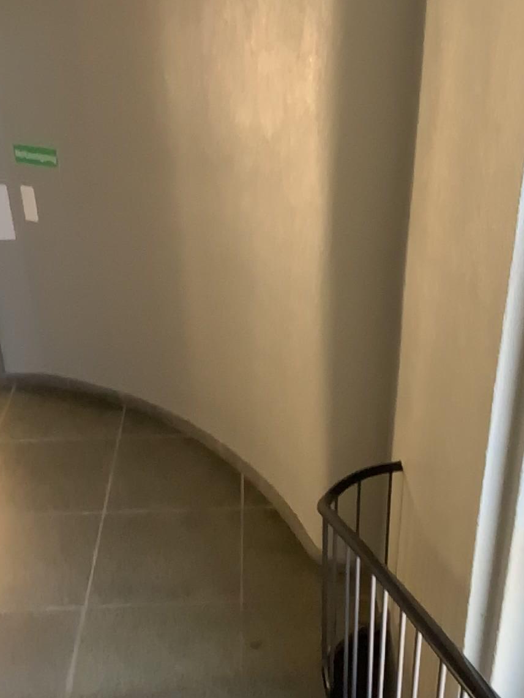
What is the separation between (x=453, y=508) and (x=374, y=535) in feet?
2.55

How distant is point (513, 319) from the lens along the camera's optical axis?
233cm

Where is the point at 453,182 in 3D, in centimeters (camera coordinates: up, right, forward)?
(53, 61, 315)

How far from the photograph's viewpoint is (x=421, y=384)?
339 cm

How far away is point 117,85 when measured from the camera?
5.03 m

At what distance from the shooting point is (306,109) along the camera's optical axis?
381 centimetres

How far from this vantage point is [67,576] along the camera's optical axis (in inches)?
185

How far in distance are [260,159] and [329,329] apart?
83 cm

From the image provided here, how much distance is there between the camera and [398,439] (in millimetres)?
3573

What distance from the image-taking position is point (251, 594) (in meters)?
4.52

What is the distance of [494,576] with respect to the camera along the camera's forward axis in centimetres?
266

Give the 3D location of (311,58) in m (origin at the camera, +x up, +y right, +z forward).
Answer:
(1.08, 0.18, 3.68)

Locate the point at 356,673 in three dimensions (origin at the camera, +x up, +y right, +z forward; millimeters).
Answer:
(-1121, 328, 3354)

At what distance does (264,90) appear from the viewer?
4062mm
